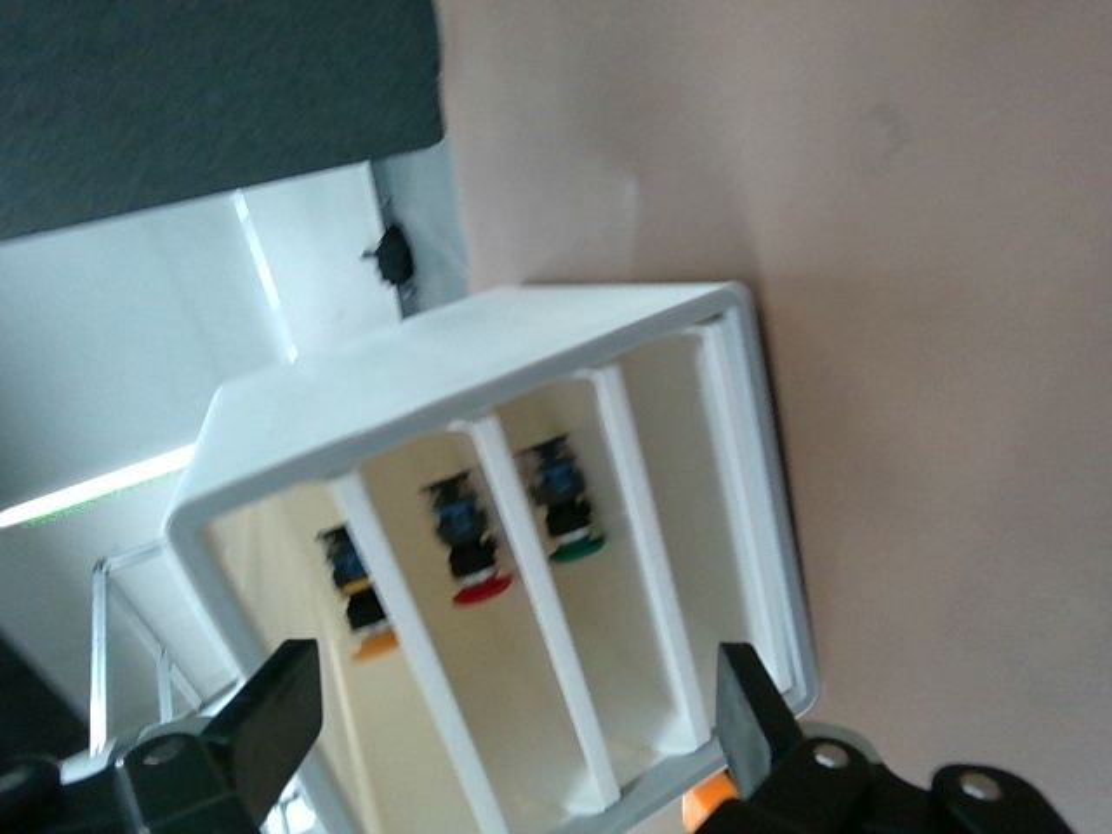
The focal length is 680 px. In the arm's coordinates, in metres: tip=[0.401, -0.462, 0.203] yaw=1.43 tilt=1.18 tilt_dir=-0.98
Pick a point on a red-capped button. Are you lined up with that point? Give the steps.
Red-capped button: pixel (473, 563)
Going straight down, the gripper lands at: (1043, 394)
Error right in the picture: about -0.167 m
Error up in the picture: about -0.186 m
Picture right, in the arm's axes = (cos(yaw), sin(yaw)) = (cos(1.43), sin(1.43)) = (0.140, 0.990)
Picture up, in the arm's axes = (-sin(yaw), cos(yaw)) = (-0.990, 0.140)
Move = error right * picture right + error up * picture up = -0.167 * (0.140, 0.990) + (-0.186) * (-0.990, 0.140) = (0.161, -0.191) m
Goal = tip + move = (0.401, -0.462) + (0.161, -0.191) = (0.562, -0.653) m
Length of the move = sqrt(0.161^2 + (-0.191)^2) = 0.250 m
Lined up (within 0.02 m)? 0.250 >= 0.02, so no
